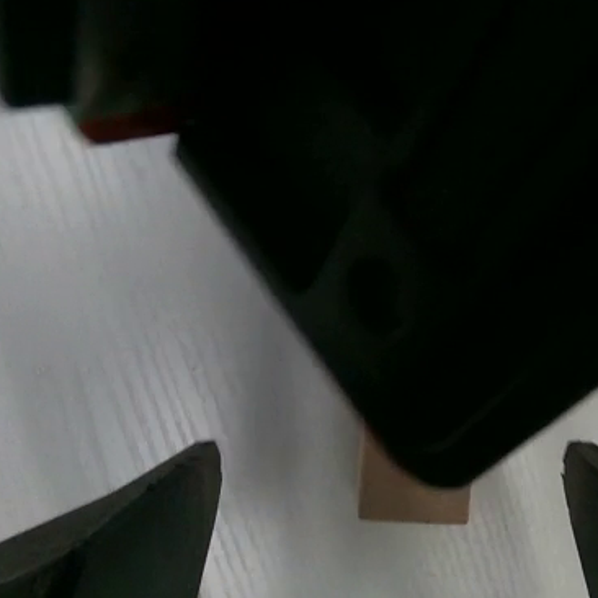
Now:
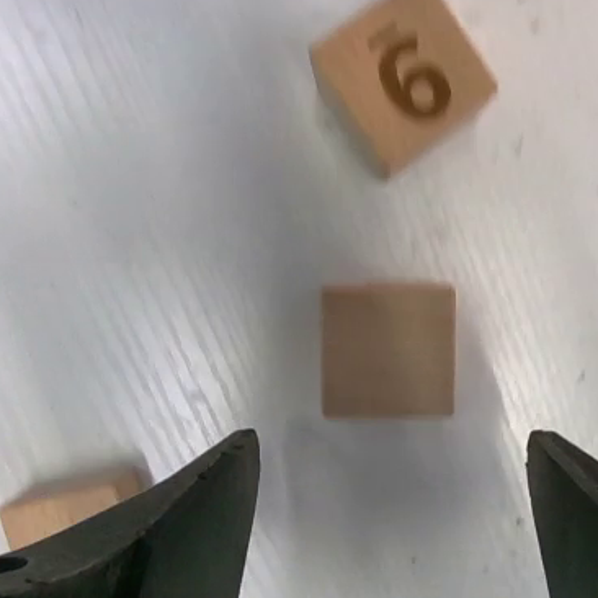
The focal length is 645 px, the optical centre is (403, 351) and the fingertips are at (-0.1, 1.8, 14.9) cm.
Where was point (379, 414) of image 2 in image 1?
[403, 520]
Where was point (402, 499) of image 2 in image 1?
[411, 588]
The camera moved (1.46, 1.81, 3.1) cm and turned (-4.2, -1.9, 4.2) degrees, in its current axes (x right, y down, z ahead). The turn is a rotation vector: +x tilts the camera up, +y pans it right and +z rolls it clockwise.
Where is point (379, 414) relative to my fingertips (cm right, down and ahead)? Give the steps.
Match in image 1: (403, 520)
Lens distortion: small
Corrected for the turn = (403, 520) rotated by (4.2, 1.9, -4.2) degrees = (435, 469)
Shift in x = 435 - 379 = 56 px
Pixels from centre = 435 - 403 = 32 px
Depth = (focal length × move right - pixels from centre × move ahead) / shift = (645 × 1.46 - 32 × 3.1) / 56 = (941.7 - 99.2) / 56 = 842.5 / 56 = 15.0 cm
Right of the camera = (x - centre x) × depth / focal length = (379 - 403) × 15.0 / 645 = -0.6 cm
Down from the camera = (y - centre y) × depth / focal length = (414 - 351) × 15.0 / 645 = 1.5 cm
Offset = (right, down, depth) - fingertips = (-0.6, 1.5, 15.0) - (-0.1, 1.8, 14.9) = (-0.5, -0.3, 0.1) cm
Between the fingers? yes
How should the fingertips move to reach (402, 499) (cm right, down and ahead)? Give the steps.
Match in image 1: (411, 588)
Lens distortion: small
Corrected for the turn = (411, 588) rotated by (4.2, 1.9, -4.2) degrees = (447, 534)
Shift in x = 447 - 402 = 45 px
Pixels from centre = 447 - 403 = 44 px
Depth = (focal length × move right - pixels from centre × move ahead) / shift = (645 × 1.46 - 44 × 3.1) / 45 = (941.7 - 136.4) / 45 = 805.3 / 45 = 17.9 cm
Right of the camera = (x - centre x) × depth / focal length = (402 - 403) × 17.9 / 645 = 0.0 cm
Down from the camera = (y - centre y) × depth / focal length = (499 - 351) × 17.9 / 645 = 4.1 cm
Offset = (right, down, depth) - fingertips = (0.0, 4.1, 17.9) - (-0.1, 1.8, 14.9) = (0.1, 2.3, 3.0) cm
Between the fingers? no
